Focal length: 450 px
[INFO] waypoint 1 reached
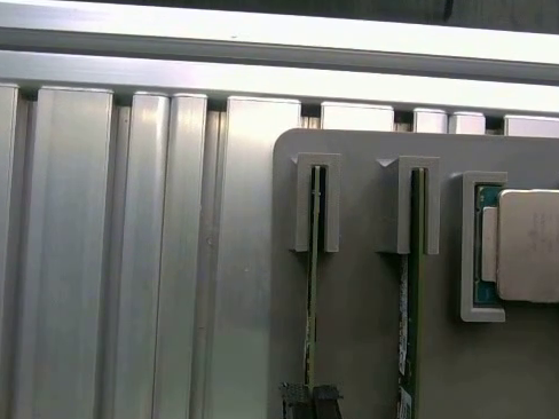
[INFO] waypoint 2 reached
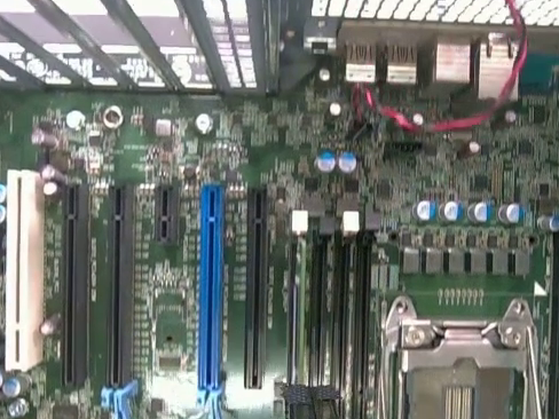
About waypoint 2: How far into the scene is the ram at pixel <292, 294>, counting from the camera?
20.8 cm.

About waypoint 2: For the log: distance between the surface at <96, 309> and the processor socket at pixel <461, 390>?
17.5 cm.

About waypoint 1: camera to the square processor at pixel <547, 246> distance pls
16.9 cm.

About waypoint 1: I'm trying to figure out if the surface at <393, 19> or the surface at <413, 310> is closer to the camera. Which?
The surface at <413, 310>.

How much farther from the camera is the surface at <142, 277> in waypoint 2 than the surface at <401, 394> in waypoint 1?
3.8 cm.

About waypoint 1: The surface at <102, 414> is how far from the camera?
18.5 cm.

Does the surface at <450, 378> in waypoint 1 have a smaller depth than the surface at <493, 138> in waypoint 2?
Yes.

